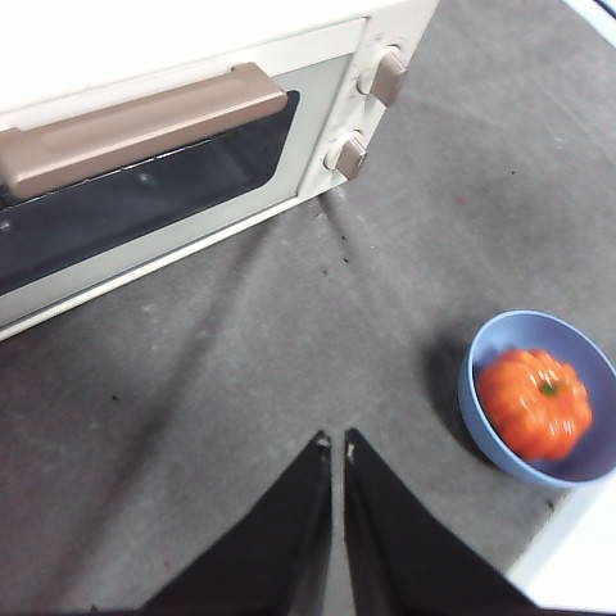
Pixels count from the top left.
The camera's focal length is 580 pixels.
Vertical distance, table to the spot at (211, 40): 205 millimeters
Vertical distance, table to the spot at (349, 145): 89 millimeters
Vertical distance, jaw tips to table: 273 millimeters
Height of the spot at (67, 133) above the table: 191 millimeters
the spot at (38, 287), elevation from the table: 61 millimeters
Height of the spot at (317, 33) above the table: 196 millimeters
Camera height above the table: 388 millimeters
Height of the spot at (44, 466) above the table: 0 millimeters
